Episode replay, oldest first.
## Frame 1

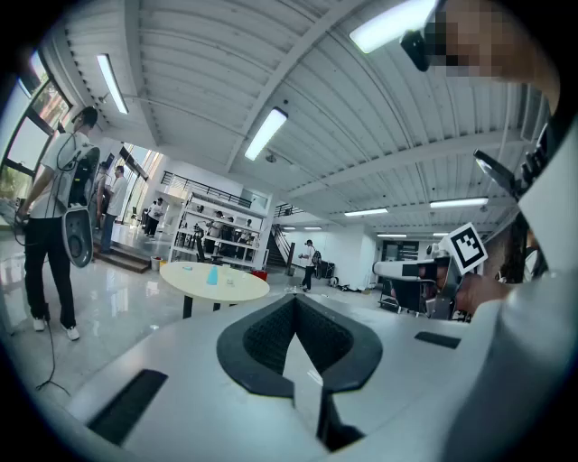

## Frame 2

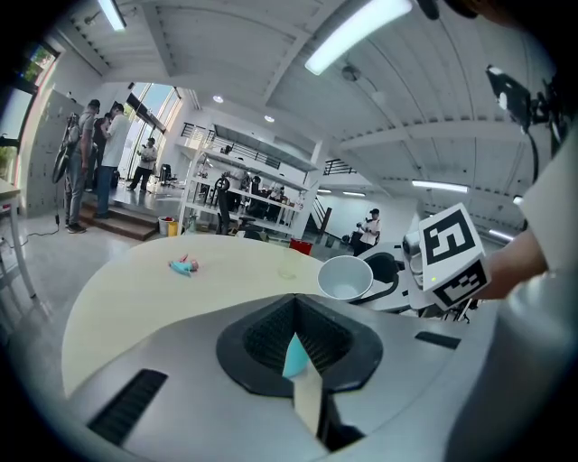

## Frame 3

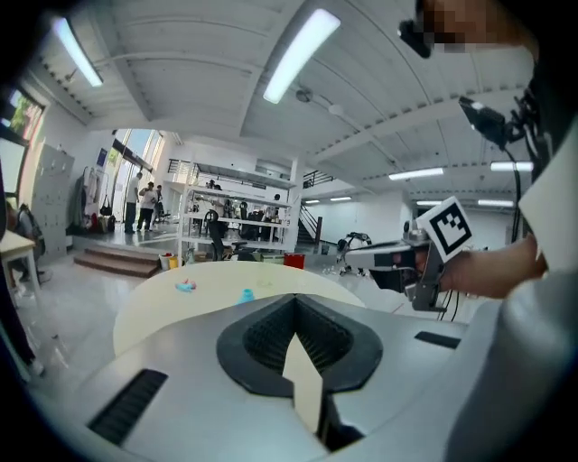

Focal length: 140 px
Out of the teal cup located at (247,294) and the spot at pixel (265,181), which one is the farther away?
the spot at pixel (265,181)

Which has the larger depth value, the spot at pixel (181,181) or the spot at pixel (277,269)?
the spot at pixel (181,181)

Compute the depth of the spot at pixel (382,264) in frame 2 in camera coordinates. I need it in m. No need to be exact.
0.2m

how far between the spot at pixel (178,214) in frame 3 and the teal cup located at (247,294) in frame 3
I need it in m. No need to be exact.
9.6m

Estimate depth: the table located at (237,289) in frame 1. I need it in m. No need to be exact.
1.0m

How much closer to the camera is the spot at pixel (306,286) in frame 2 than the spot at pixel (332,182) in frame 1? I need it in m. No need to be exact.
2.3m

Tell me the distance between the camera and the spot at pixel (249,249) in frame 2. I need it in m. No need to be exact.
0.7m

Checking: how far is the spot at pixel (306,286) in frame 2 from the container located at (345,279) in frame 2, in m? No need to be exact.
0.3m

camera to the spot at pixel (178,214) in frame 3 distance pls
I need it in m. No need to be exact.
6.9m

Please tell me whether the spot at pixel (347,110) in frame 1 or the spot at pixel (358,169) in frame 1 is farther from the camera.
the spot at pixel (358,169) in frame 1

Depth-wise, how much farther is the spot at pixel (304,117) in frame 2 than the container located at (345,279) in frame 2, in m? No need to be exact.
2.1m

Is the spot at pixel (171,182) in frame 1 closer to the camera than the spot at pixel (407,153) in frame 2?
no

